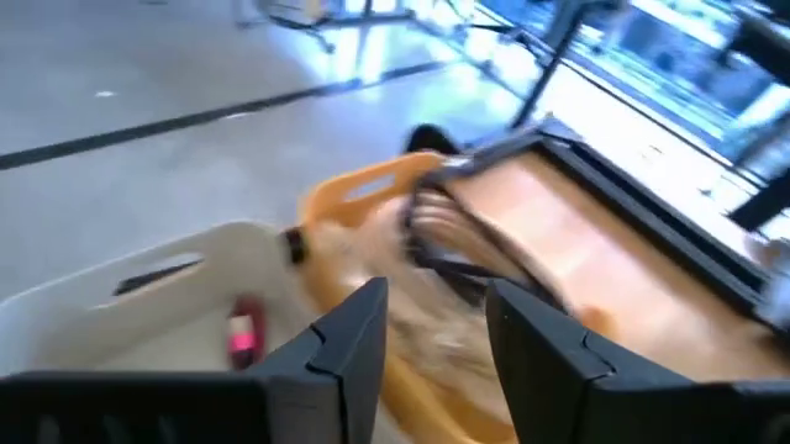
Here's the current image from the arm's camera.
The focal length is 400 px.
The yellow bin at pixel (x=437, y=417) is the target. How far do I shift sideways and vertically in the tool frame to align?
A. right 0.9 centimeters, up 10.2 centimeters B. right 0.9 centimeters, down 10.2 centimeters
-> B.
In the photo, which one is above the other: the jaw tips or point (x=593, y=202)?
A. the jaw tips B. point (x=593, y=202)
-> B.
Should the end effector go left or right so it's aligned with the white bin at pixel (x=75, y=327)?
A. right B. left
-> B.
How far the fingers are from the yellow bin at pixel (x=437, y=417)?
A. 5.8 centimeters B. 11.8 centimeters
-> B.
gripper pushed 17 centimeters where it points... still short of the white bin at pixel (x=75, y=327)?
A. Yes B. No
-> B.
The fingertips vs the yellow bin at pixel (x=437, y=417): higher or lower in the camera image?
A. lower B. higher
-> B.
